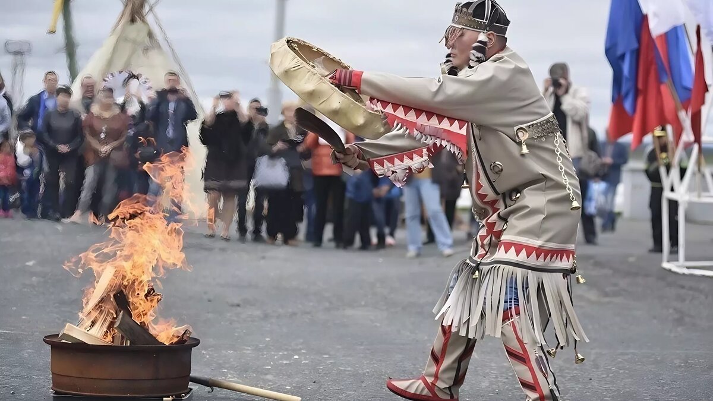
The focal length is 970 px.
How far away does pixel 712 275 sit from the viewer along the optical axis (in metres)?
10.1

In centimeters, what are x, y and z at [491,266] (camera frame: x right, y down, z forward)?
(60, 29, 433)

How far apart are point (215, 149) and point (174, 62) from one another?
2705 mm

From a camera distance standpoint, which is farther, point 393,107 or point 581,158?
point 581,158

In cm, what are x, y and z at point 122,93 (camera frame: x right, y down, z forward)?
(-144, -66, 599)

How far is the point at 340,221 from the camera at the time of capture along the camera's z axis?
13.3 m

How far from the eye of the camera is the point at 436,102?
13.6 feet

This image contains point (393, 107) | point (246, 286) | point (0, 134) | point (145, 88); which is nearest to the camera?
point (393, 107)

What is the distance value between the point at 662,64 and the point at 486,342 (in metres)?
4.39

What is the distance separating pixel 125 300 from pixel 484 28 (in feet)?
6.75

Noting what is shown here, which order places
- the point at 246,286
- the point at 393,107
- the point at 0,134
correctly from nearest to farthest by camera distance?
the point at 393,107, the point at 246,286, the point at 0,134

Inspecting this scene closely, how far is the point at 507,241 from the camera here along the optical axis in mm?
4305

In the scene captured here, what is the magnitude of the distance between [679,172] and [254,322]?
6148 millimetres

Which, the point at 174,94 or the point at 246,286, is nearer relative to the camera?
the point at 174,94

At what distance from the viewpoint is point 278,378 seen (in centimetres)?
550

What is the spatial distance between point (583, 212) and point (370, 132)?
951cm

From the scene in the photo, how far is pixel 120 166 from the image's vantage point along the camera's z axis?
10.2 metres

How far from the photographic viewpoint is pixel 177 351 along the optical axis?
173 inches

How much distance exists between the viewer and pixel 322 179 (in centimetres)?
1307

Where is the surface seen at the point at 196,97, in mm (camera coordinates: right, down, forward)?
(-1062, -688, 6484)

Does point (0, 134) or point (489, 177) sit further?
point (0, 134)

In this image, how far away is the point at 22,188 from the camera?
13.1 metres

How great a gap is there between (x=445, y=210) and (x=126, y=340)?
9.79 metres
